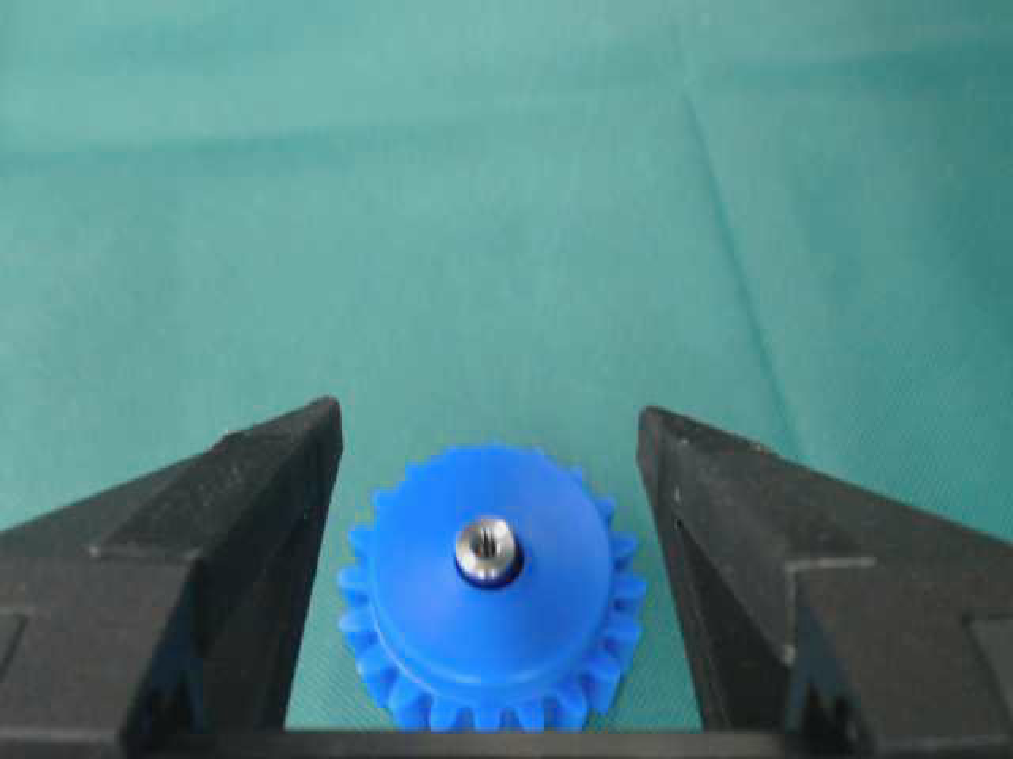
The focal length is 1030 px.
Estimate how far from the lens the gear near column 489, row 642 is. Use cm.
Around 19cm
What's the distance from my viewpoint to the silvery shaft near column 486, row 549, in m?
Around 0.20m
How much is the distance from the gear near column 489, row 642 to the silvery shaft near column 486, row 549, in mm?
Around 18mm
